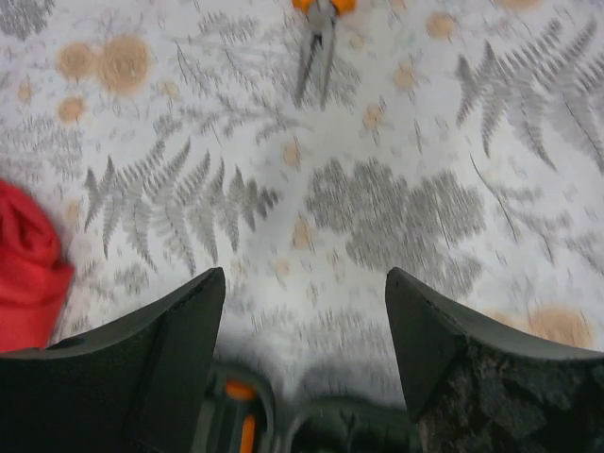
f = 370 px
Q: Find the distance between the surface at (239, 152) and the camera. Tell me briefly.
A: 26.9 centimeters from the camera.
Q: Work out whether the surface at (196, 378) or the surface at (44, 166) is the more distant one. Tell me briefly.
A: Probably the surface at (44, 166).
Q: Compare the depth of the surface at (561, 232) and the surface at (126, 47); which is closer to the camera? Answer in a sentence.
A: That's the surface at (561, 232).
